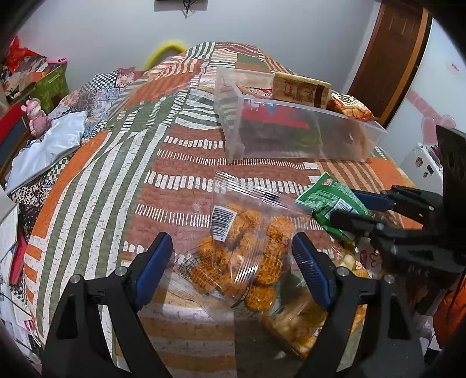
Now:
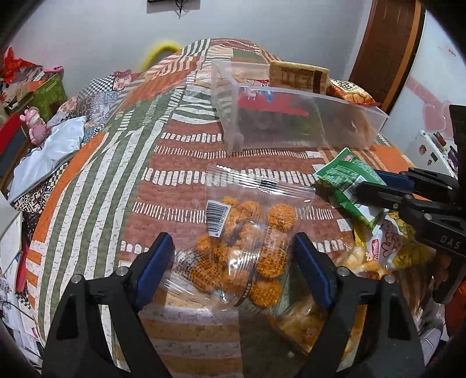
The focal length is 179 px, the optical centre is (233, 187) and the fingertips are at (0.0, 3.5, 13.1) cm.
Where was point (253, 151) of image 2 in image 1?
[253, 160]
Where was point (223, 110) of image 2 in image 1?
[225, 117]
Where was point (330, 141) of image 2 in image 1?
[327, 153]
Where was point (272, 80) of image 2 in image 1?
[275, 90]
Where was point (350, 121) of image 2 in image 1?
[348, 134]
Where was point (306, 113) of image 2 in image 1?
[306, 126]
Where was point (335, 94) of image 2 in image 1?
[336, 108]
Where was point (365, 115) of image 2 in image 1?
[363, 129]
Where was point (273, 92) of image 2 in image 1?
[275, 105]
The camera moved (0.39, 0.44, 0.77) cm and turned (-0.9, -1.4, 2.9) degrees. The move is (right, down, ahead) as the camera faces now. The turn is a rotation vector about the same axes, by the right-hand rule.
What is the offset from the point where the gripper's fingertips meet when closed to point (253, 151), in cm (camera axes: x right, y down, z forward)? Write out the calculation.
Match in image 1: (253, 160)
Lens distortion: small
With the camera's turn undone = (253, 160) rotated by (0.9, 1.4, -2.9) degrees = (256, 156)
Disparity in y = 156 - 151 = 5 px, too small to triangulate
Depth ≈ 19.2 cm
Right of the camera = (x - centre x) · depth / focal length = (253 - 233) · 19.2 / 179 = 2.1 cm
Down from the camera = (y - centre y) · depth / focal length = (151 - 187) · 19.2 / 179 = -3.9 cm
From the fingertips = (right, down, depth) - fingertips = (2.1, -3.9, 19.2) - (0.0, 3.5, 13.1) = (2.1, -7.4, 6.1) cm
Between the fingers? no
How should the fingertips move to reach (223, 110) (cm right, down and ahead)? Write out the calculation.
Match in image 1: (225, 117)
Lens distortion: small
With the camera's turn undone = (225, 117) rotated by (0.9, 1.4, -2.9) degrees = (226, 114)
Disparity in y = 114 - 110 = 4 px, too small to triangulate
Depth ≈ 18.8 cm
Right of the camera ≈ -1.1 cm
Down from the camera ≈ -8.6 cm
From the fingertips = (right, down, depth) - fingertips = (-1.1, -8.6, 18.8) - (0.0, 3.5, 13.1) = (-1.1, -12.1, 5.7) cm
Between the fingers? no
